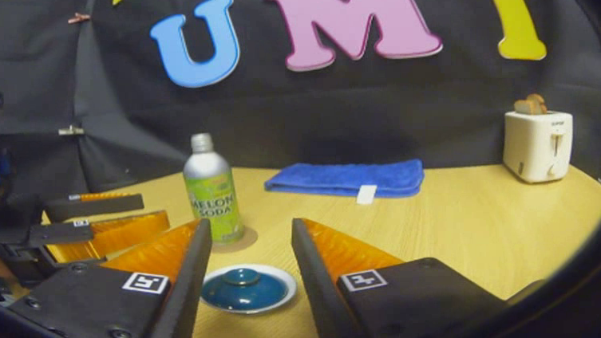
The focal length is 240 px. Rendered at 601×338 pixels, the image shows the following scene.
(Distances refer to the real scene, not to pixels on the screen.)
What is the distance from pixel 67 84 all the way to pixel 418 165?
107.4cm

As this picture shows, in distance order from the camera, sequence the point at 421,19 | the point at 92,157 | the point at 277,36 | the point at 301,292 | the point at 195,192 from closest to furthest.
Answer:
the point at 301,292 < the point at 195,192 < the point at 421,19 < the point at 277,36 < the point at 92,157

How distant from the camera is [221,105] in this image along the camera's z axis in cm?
63.3

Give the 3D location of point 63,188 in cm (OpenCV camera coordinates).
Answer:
(-78.5, 11.6, 50.9)

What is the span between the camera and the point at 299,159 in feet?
2.16

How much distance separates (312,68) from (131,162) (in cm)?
73.6

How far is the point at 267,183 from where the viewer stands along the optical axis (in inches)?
22.11

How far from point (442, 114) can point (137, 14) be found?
0.97 metres

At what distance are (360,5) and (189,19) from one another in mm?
465

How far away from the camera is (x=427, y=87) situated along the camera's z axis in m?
0.43

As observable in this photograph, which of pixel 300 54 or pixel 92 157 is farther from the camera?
pixel 92 157

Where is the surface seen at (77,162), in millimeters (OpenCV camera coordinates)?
(-736, 3, 544)

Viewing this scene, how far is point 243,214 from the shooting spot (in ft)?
1.45

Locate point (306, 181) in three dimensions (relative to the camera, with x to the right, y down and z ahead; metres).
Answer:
(0.013, 0.032, 0.553)

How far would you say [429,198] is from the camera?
0.39 m

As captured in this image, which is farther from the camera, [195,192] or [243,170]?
[243,170]

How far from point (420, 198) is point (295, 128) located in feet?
1.20

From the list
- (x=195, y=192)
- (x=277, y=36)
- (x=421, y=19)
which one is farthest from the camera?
(x=277, y=36)

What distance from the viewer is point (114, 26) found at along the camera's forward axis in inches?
19.19

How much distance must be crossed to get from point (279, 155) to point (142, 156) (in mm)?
535

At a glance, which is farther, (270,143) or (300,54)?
(270,143)

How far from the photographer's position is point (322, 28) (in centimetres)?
43.6

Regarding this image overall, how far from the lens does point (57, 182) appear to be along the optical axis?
486 millimetres
